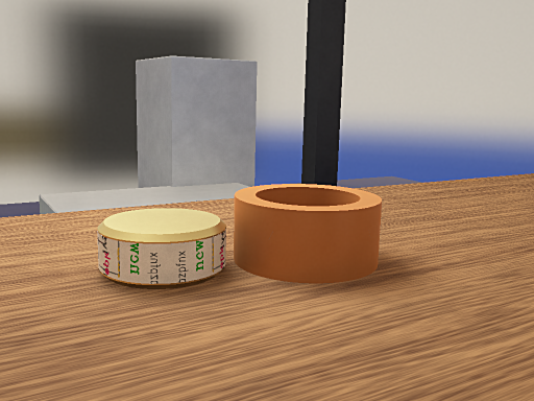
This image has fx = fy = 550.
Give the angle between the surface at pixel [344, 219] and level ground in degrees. 90
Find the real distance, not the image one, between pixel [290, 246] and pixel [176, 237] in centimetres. 7.3
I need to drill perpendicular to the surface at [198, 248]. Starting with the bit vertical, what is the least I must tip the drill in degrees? 90
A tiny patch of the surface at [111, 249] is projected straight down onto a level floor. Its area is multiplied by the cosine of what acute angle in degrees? 90
